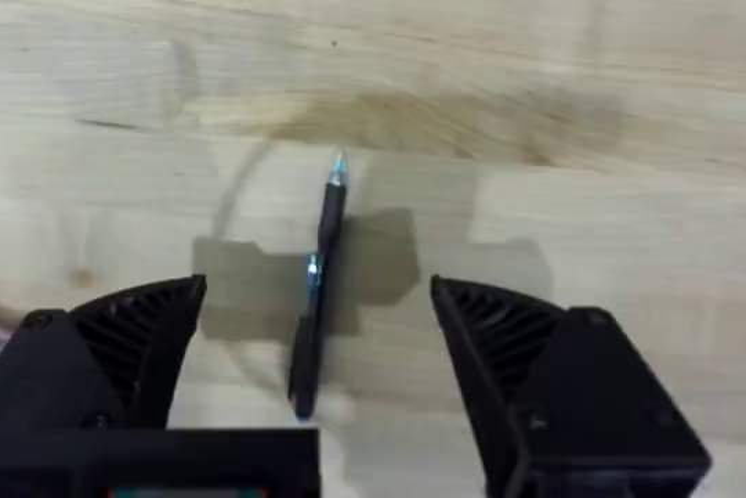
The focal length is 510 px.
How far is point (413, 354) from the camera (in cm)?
27.6
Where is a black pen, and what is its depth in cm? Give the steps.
Location: (321, 260)
Edges: (298, 416), (336, 159)
Span in the image = √((336 - 298)² + (416 - 159)²) = 260 px
Real span ≈ 14.0 cm
Depth = focal length · real span / span in the image = 510 · 14.0 / 260 = 27.5 cm
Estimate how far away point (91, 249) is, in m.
0.28
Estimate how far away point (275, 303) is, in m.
0.28
